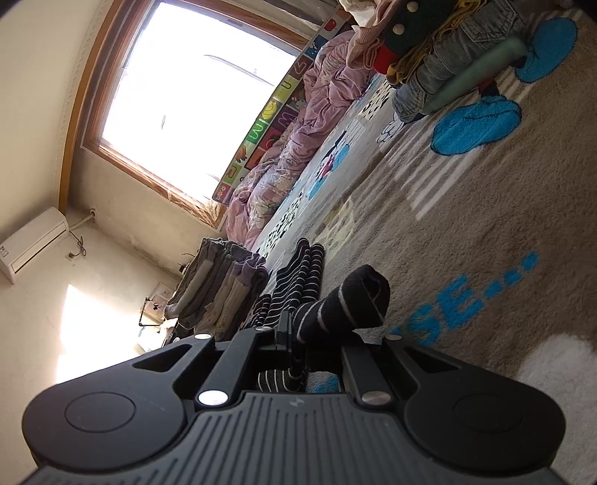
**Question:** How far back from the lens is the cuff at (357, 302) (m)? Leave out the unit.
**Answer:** 0.08

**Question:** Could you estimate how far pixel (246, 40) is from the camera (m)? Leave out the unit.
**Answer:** 1.47

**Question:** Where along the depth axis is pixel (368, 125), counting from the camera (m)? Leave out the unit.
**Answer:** 0.60

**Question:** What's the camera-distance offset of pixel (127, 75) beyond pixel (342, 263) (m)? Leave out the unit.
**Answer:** 1.29

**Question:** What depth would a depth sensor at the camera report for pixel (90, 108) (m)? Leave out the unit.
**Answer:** 1.70

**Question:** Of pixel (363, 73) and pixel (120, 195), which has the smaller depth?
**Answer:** pixel (363, 73)

